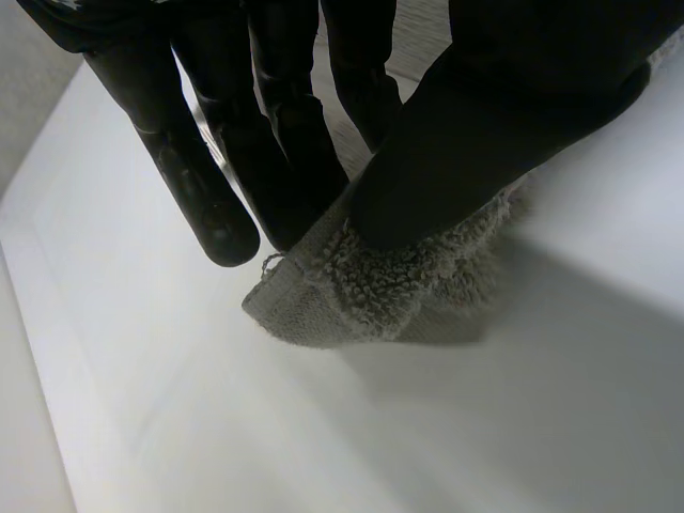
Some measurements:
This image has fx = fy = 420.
How far apart, point to point, are the spot at x=613, y=430 and the spot at x=30, y=267 in centimeters? Round it. -> 56 cm.
How far apart, point to point, are the spot at x=276, y=355 and the spot at x=281, y=445 in centimeters? Round it. -> 5 cm.
How far apart, point to point, are the spot at x=630, y=446 and the spot at x=205, y=259 in centimeters? Round it. -> 25 cm.
How far into the scene is the spot at x=423, y=451, counting from the camera in centimeters? Round it. -> 17 cm.
in the picture how much farther away the spot at x=30, y=267 is than the spot at x=281, y=445
In centimeters, please. Round it. -> 26 cm.
camera to the spot at x=613, y=430 distance pls
In centimeters, please. Round it. -> 14 cm.
What's the distance from my viewpoint to the spot at x=205, y=259 in centimeters? Round it. -> 29 cm.
Is the spot at x=276, y=355 nearer the camera than the spot at x=630, y=446, or is it the reverse? -> The spot at x=630, y=446.
